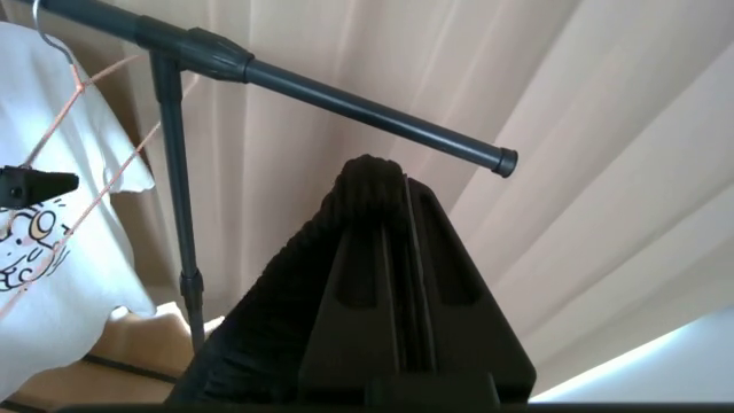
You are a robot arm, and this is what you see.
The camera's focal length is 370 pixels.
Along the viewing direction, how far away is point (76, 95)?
The camera is 56.1 centimetres from point (76, 95).
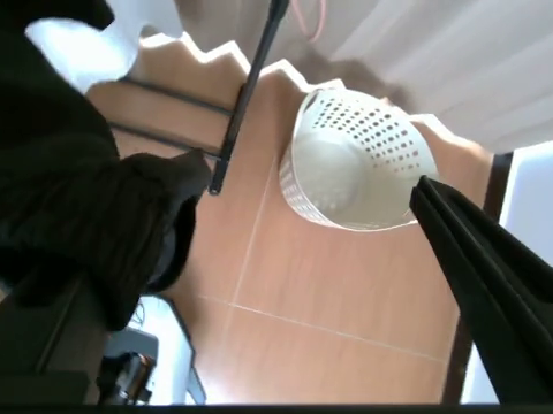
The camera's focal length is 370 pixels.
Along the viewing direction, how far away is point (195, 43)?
The camera is 126.7 centimetres from point (195, 43).
